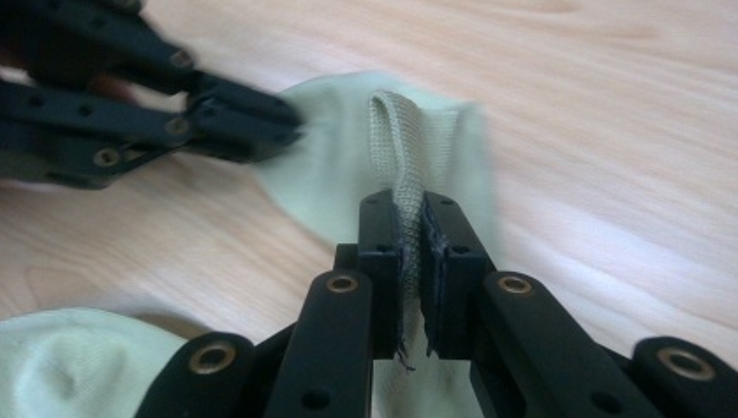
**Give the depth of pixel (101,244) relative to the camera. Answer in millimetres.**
around 160 millimetres

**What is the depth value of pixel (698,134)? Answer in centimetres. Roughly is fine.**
around 16 centimetres

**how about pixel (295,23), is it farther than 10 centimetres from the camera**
yes

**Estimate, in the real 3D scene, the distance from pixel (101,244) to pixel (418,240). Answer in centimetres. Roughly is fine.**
around 14 centimetres

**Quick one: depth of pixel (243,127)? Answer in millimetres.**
around 144 millimetres

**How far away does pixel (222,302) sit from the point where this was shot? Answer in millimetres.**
around 148 millimetres

